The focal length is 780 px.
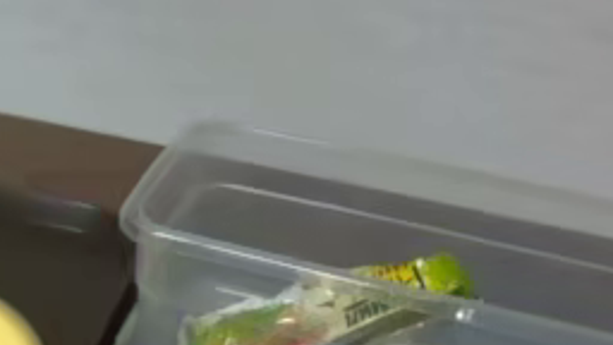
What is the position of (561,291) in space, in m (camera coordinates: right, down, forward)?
(0.123, 0.059, 0.402)

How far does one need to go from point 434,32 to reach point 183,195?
279 millimetres

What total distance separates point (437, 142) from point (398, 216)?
0.208 metres

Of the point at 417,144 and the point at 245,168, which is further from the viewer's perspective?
the point at 417,144

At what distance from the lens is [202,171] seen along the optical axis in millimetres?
370

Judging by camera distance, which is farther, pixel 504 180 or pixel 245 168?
pixel 504 180

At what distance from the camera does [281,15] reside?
0.577 meters

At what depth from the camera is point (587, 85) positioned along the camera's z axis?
1.889ft

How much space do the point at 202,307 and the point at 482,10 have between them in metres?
0.312

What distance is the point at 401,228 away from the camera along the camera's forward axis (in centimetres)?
39.6

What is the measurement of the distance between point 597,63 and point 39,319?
40.6 centimetres

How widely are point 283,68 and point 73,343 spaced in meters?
0.290

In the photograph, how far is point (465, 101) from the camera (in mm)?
587

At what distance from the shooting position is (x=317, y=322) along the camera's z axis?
1.122 feet

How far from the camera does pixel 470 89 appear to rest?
58.4cm

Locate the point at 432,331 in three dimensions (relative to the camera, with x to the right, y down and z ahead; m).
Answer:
(0.052, 0.068, 0.339)

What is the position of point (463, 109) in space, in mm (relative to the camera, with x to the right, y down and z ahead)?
(108, -43, 589)

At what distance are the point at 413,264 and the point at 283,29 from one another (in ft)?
0.868

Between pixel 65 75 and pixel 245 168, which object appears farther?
pixel 65 75

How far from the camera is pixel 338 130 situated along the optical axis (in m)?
0.602

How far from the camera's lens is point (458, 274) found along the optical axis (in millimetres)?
367
